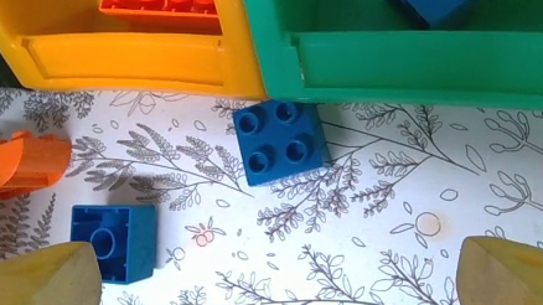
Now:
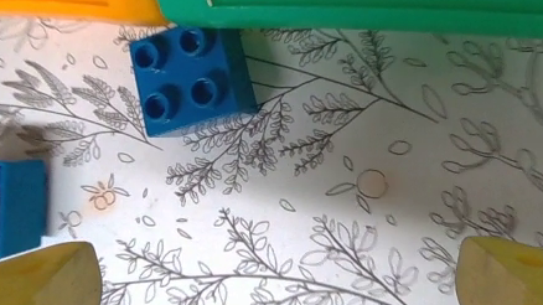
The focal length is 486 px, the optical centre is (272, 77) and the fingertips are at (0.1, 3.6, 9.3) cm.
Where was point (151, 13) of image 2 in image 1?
[257, 91]
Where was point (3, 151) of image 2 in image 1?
[116, 198]
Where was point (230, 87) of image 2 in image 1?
[315, 148]
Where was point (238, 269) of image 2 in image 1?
[319, 295]
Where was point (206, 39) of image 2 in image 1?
[296, 110]
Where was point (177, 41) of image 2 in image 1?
[274, 112]
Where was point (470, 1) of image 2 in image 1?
[502, 87]
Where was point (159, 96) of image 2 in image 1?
[259, 154]
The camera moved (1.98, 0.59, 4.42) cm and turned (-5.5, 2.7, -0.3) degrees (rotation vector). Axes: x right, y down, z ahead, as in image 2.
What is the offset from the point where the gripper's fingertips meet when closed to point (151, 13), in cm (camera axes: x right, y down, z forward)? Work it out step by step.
Same point in image 1: (257, 91)
Lens distortion: small
Without the rotation = (257, 91) rotated by (5.5, -2.7, 0.3) degrees = (234, 44)
Shift in x = 234 - 151 = 83 px
Pixels from centre = 234 - 272 = -38 px
Depth = (focal length * move right - pixels from centre * move ahead) / shift = (486 * 1.98 - (-38) * 4.42) / 83 = (962.28 - (-167.96)) / 83 = 1130.24 / 83 = 13.6 cm
Right of the camera = (x - centre x) * depth / focal length = (151 - 272) * 13.6 / 486 = -3.4 cm
Down from the camera = (y - centre y) * depth / focal length = (13 - 77) * 13.6 / 486 = -1.8 cm
Offset = (right, down, depth) - fingertips = (-3.4, -1.8, 13.6) - (0.1, 3.6, 9.3) = (-3.5, -5.4, 4.3) cm
Would closing now pinch that exact spot? no
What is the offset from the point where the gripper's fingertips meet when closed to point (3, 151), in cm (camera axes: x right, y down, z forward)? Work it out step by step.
Same point in image 1: (116, 198)
Lens distortion: small
Without the rotation = (116, 198) rotated by (5.5, -2.7, 0.3) degrees = (93, 150)
Shift in x = 93 - 3 = 90 px
Pixels from centre = 93 - 272 = -179 px
Depth = (focal length * move right - pixels from centre * move ahead) / shift = (486 * 1.98 - (-179) * 4.42) / 90 = (962.28 - (-791.18)) / 90 = 1753.46 / 90 = 19.5 cm
Right of the camera ~ -11.0 cm
Down from the camera ~ 3.0 cm
Offset = (right, down, depth) - fingertips = (-11.0, 3.0, 19.5) - (0.1, 3.6, 9.3) = (-11.1, -0.6, 10.2) cm
Would closing now pinch that exact spot? no
